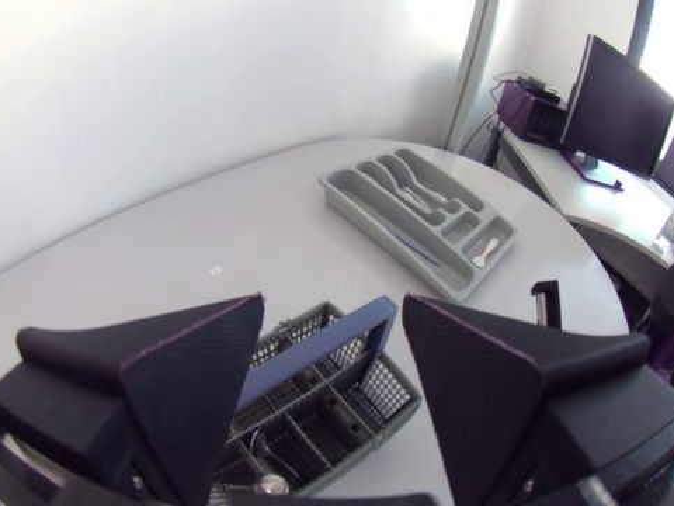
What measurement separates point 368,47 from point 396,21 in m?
0.135

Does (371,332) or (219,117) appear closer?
(371,332)

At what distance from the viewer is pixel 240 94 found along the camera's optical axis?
0.611 metres

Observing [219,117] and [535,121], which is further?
[535,121]

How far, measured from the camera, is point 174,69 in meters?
0.474

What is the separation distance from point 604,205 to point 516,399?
1.252m

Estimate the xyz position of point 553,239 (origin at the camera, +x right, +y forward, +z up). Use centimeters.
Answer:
(54.4, 66.6, 2.3)

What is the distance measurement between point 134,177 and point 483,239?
74.4 cm

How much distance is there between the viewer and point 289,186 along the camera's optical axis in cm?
67.8

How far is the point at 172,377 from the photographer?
0.053 meters

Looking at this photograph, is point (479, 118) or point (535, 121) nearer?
point (535, 121)

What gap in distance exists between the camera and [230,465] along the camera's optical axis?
0.293 metres

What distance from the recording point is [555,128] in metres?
1.035

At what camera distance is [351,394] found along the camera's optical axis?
37.6cm

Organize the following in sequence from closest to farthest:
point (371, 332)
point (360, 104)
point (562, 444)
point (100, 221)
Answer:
point (562, 444), point (371, 332), point (100, 221), point (360, 104)

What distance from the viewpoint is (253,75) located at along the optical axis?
0.597m

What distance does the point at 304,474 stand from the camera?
305 mm

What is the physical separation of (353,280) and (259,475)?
1.139 ft

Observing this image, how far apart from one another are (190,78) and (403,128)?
0.803m

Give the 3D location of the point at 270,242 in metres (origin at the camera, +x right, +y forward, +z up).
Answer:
(-0.118, 0.557, 0.018)

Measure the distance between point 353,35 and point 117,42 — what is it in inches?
22.71

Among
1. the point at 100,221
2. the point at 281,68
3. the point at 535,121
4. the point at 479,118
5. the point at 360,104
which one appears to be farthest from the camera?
the point at 479,118

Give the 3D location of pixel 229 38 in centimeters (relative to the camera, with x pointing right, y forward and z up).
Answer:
(-21.5, 50.2, 42.2)
